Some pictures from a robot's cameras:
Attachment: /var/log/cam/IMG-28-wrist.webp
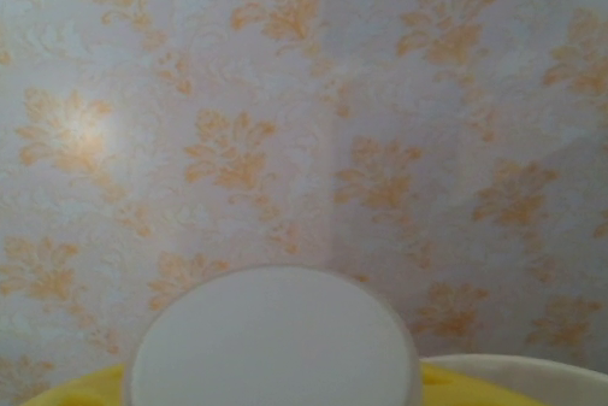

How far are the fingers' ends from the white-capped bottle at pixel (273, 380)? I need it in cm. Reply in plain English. Approximately 4.1 centimetres.
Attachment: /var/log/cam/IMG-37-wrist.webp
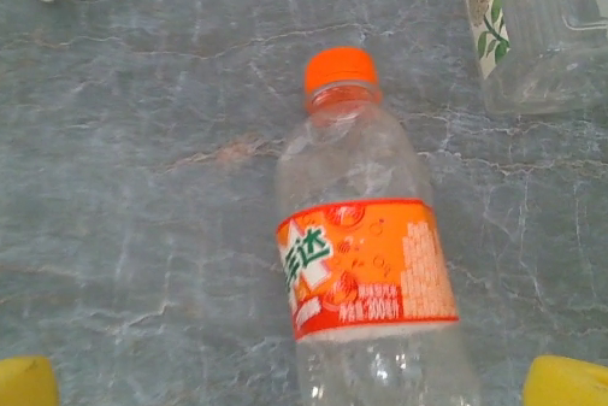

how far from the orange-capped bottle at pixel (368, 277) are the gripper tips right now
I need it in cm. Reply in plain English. 6.0 centimetres from the fingertips.
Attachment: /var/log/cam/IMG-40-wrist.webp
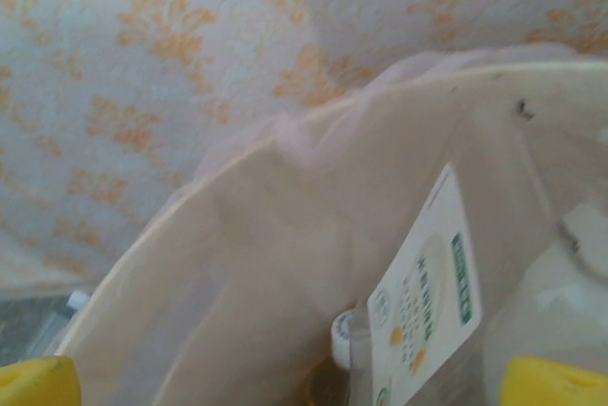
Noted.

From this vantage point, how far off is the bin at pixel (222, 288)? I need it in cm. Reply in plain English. Its depth is about 18.6 centimetres.
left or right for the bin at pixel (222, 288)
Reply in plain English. It's left for the bin at pixel (222, 288).
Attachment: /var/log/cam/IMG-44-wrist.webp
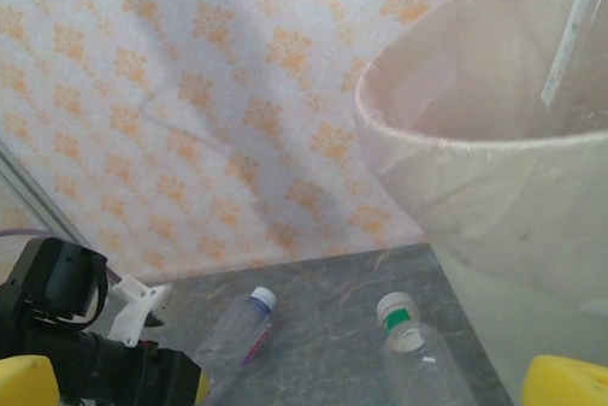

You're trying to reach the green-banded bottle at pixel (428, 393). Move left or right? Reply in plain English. I'm going with right.
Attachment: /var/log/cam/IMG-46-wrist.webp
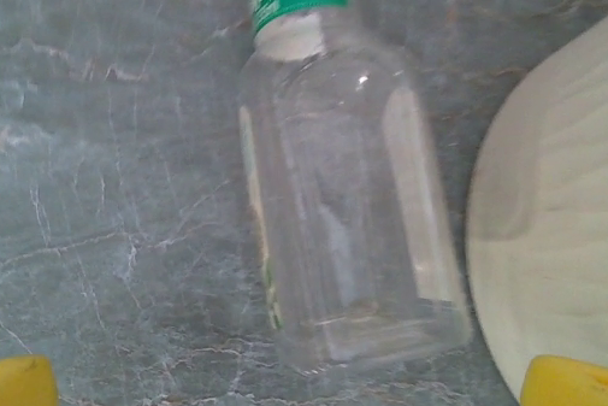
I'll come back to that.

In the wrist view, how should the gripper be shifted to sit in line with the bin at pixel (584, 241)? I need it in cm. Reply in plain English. Move 8.2 centimetres to the right and 0.5 centimetres up to align with the bin at pixel (584, 241).
